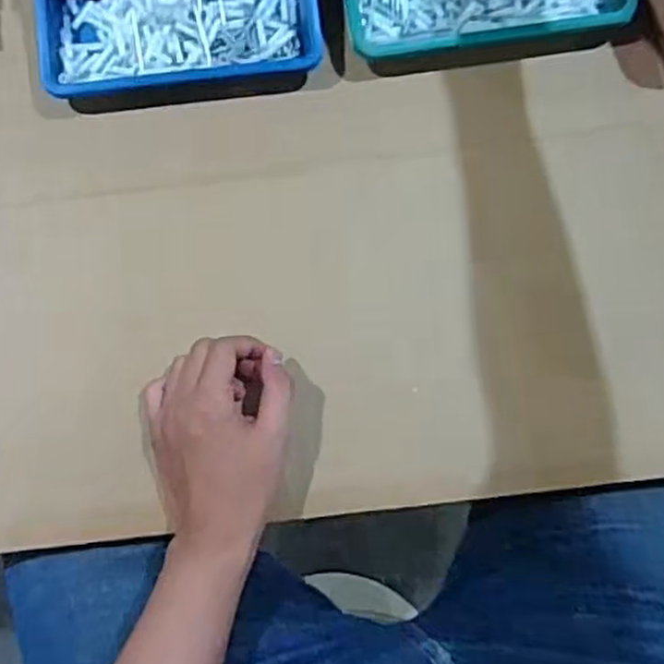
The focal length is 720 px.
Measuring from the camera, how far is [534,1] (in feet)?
2.014

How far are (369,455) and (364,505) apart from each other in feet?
0.114

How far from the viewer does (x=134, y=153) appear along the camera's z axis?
605 millimetres

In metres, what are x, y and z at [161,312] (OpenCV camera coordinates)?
(-0.145, -0.017, 0.590)

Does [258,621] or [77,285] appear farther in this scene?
[77,285]

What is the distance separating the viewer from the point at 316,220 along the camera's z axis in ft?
1.997

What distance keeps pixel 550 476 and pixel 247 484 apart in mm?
222

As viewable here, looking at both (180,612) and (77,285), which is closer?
(180,612)

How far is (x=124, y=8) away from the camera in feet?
1.865

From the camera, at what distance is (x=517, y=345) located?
0.578 metres

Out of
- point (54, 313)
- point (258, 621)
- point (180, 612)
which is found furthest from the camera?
point (54, 313)

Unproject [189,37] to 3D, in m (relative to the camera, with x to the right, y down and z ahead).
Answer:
(-0.123, -0.254, 0.582)

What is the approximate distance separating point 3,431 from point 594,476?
0.435 m

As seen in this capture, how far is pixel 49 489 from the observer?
539 millimetres

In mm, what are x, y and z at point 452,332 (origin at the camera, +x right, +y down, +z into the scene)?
(87, -3, 580)

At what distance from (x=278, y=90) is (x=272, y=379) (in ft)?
0.860

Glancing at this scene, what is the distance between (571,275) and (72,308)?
1.286 ft

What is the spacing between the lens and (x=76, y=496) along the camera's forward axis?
0.541 m

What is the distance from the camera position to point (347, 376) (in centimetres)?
57.3

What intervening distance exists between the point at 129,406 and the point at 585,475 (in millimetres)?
337

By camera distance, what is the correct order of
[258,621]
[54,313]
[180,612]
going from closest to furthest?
[180,612]
[258,621]
[54,313]

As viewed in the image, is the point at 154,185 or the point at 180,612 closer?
the point at 180,612

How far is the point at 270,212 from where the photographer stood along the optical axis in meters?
0.612
